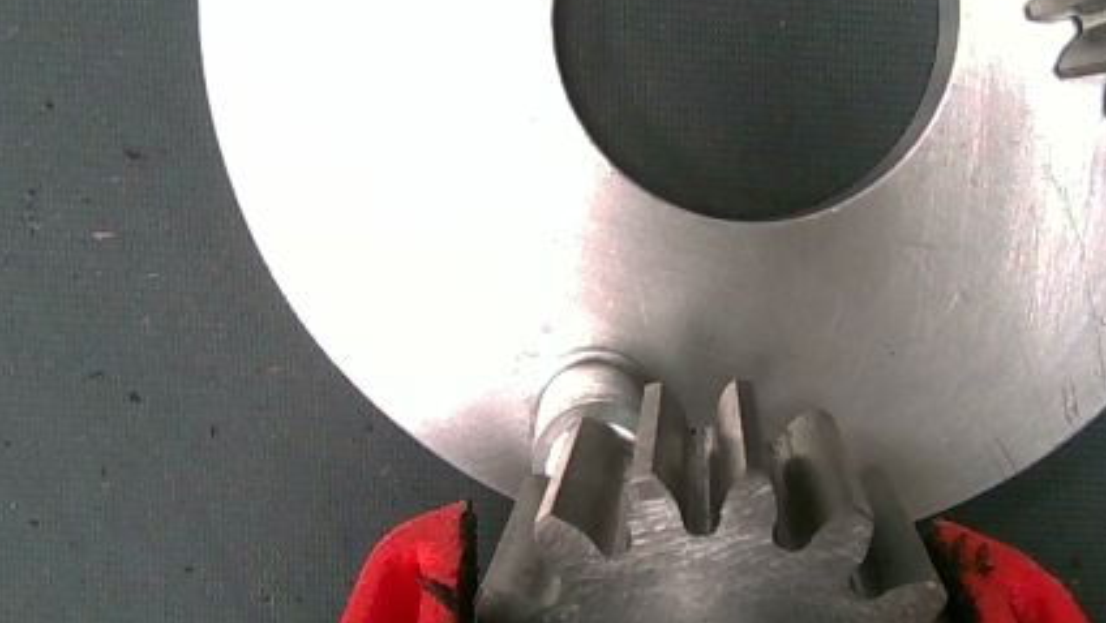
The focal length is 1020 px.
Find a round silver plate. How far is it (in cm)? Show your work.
Pixel: (974, 303)
Edges: (209, 91), (1102, 91)
Span in pixels = 1102 − 209 = 893 px
Real span ≈ 11.4 cm
Distance = focal length × real span ÷ span in pixels = 1020 × 11.4 ÷ 893 = 13.0 cm
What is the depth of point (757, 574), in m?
0.078
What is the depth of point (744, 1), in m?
0.134
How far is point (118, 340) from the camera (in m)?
0.139
